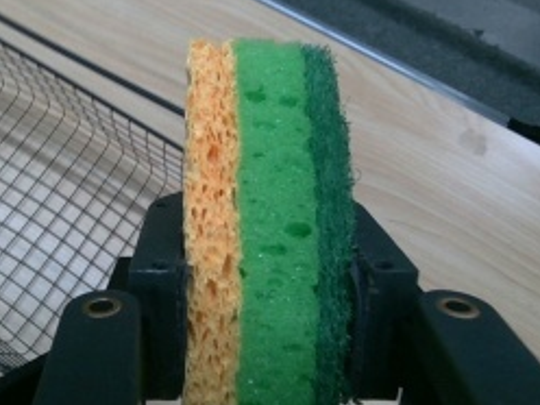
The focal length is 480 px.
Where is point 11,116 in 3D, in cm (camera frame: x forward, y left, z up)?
(32.5, 18.8, 6.3)

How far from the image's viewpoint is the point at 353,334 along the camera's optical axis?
0.079 m

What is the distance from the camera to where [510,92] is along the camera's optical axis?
1.299 metres

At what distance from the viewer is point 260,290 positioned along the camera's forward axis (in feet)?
0.240

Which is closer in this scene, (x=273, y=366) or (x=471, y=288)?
(x=273, y=366)

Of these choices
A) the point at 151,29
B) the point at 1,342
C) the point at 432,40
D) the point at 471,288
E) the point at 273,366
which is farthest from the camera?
the point at 432,40

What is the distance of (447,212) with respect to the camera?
380mm

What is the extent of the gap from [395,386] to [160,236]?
4.7 cm

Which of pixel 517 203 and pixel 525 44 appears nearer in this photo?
pixel 517 203

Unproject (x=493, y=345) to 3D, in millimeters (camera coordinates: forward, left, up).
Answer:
(67, -30, -19)

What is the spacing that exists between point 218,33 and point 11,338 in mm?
282

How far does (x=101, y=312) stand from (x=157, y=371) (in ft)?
0.047

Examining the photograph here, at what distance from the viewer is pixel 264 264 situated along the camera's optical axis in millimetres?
74

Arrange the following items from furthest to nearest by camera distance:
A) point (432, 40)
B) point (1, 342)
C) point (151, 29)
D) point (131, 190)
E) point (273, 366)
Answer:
point (432, 40)
point (151, 29)
point (131, 190)
point (1, 342)
point (273, 366)

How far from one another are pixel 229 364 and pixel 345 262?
2.4cm

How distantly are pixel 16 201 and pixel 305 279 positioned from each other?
0.289 metres

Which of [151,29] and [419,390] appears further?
[151,29]

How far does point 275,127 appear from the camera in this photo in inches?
3.10

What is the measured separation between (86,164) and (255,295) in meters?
0.285

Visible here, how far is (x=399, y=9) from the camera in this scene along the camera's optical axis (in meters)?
1.327

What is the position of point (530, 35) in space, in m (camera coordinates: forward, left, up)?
(1.394, -0.712, 0.461)

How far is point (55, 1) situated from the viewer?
0.372 meters

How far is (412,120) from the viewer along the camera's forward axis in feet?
1.338
